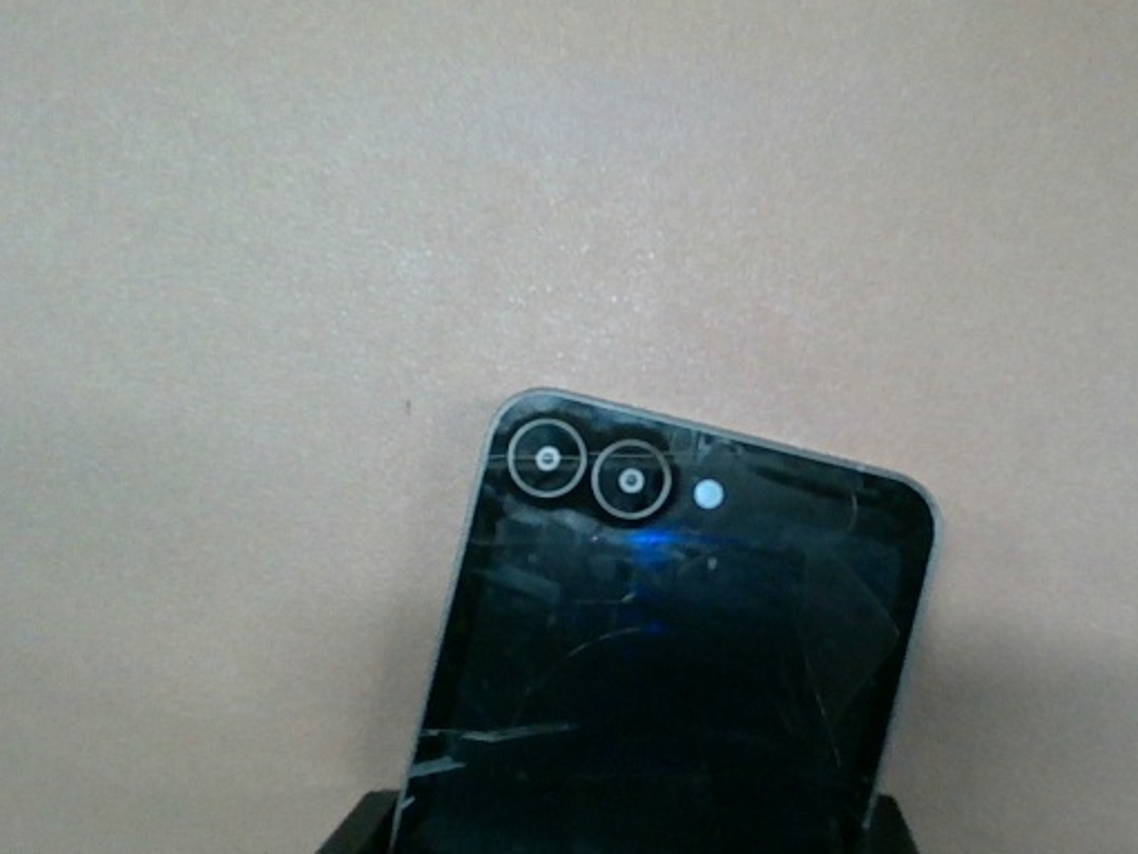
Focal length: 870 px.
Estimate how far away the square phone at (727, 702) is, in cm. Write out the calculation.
Actual size ≈ 7.3 cm
Edges: (445, 633), (883, 740)
Apparent size = √((883 − 445)² + (740 − 633)²) = 451 px
Distance from the camera = focal length × actual size ÷ apparent size = 870 × 7.3 ÷ 451 = 14.1 cm
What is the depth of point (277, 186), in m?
0.15
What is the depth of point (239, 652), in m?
0.15
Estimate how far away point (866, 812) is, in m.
0.14
